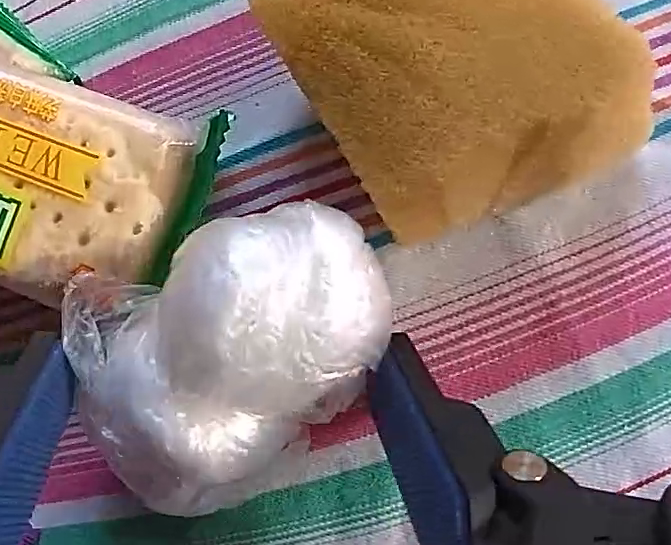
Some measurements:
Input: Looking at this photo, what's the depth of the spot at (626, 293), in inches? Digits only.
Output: 4.9
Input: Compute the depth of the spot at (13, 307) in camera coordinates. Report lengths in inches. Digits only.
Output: 5.7
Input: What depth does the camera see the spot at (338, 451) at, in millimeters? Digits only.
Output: 130
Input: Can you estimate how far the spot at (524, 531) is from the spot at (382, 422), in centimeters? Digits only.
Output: 4.0
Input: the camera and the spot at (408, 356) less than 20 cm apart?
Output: yes
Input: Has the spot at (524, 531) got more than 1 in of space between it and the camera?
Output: yes
